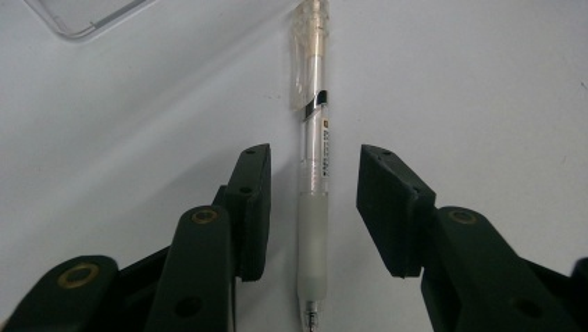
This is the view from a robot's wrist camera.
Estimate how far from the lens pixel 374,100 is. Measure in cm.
13.9 centimeters
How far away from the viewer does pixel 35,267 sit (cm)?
10.4 centimeters
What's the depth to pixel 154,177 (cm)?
11.6 centimeters
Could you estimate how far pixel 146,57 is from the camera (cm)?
12.2 centimeters
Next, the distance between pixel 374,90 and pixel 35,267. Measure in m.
0.150 meters
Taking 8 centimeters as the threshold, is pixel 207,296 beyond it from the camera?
No
